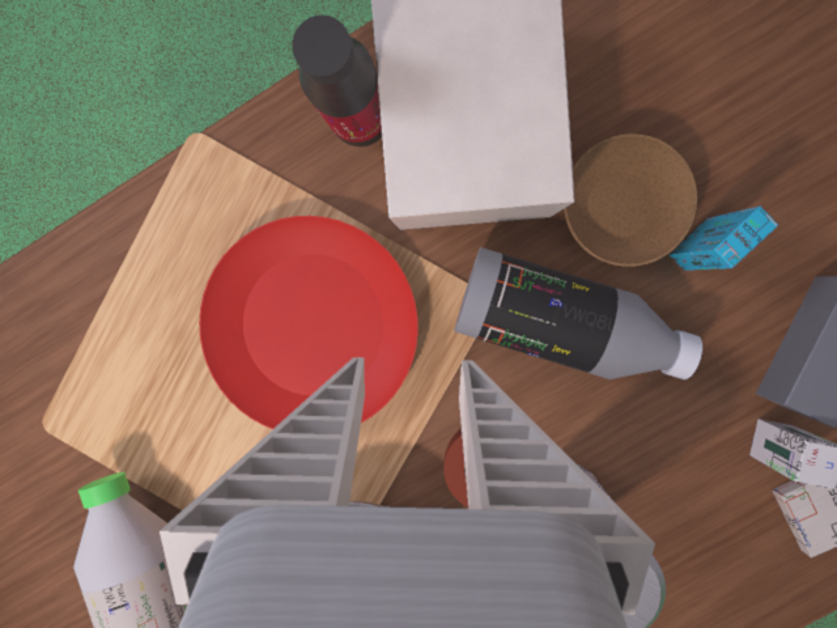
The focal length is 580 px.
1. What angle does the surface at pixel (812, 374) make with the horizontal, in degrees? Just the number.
0
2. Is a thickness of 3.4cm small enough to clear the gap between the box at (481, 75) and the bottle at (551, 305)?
No
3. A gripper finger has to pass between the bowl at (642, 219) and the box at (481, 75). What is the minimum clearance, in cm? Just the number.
0.5
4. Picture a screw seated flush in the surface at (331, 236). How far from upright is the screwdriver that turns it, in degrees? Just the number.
31
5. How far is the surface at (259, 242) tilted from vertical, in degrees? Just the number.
57
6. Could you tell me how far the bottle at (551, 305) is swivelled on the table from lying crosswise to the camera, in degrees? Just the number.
17
